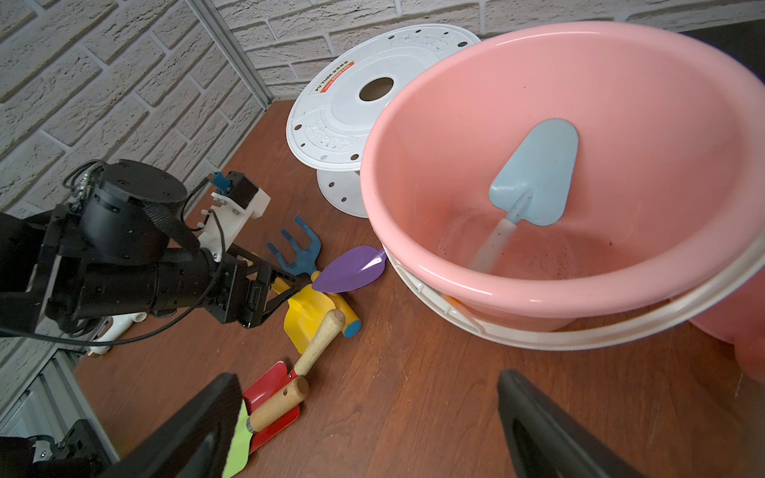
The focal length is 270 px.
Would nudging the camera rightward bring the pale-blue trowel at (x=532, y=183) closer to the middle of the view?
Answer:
Yes
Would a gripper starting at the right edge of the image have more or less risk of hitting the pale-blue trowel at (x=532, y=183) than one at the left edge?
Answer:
More
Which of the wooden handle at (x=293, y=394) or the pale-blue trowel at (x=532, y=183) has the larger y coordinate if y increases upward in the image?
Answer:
The pale-blue trowel
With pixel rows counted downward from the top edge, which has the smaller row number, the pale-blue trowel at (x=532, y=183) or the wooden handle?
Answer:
The pale-blue trowel
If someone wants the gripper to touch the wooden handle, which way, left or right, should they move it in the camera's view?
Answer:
Left
